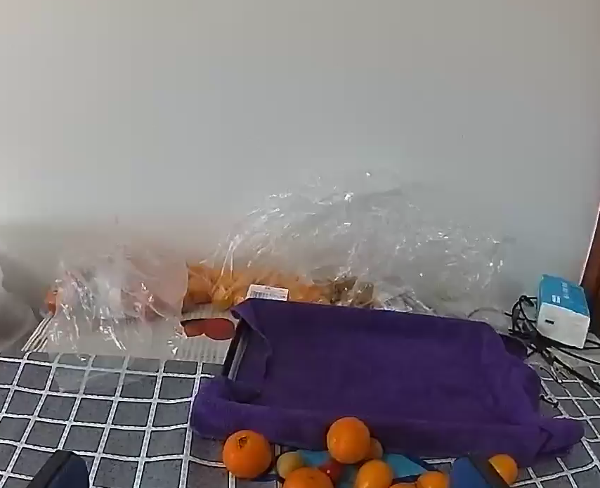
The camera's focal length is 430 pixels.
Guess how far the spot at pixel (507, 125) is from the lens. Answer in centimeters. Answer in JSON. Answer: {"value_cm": 64.0}
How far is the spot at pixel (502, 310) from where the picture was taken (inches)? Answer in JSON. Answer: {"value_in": 26.7}
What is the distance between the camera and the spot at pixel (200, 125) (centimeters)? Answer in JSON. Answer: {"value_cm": 61.2}
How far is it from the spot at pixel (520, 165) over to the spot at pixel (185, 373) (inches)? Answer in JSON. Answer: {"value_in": 24.2}
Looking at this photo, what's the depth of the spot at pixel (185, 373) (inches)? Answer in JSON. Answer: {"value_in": 17.5}
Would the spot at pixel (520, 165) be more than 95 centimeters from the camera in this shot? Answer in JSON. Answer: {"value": false}
